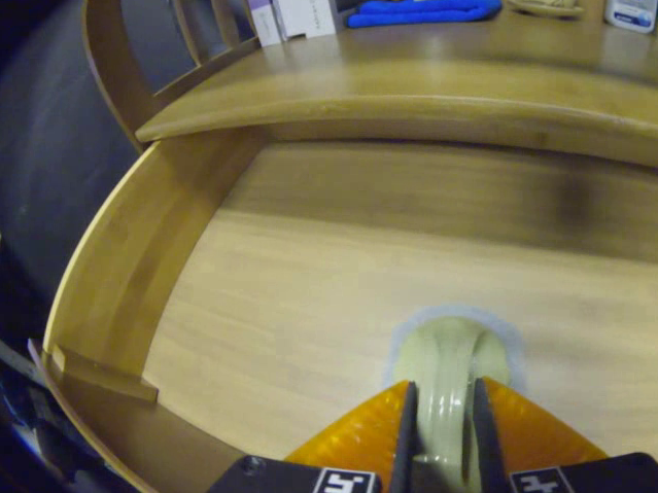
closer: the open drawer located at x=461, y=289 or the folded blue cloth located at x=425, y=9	the open drawer
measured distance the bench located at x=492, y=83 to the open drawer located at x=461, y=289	13.8 cm
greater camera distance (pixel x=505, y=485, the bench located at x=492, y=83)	the bench located at x=492, y=83
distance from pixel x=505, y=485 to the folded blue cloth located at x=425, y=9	37.2 cm
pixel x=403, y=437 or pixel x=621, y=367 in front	pixel x=403, y=437
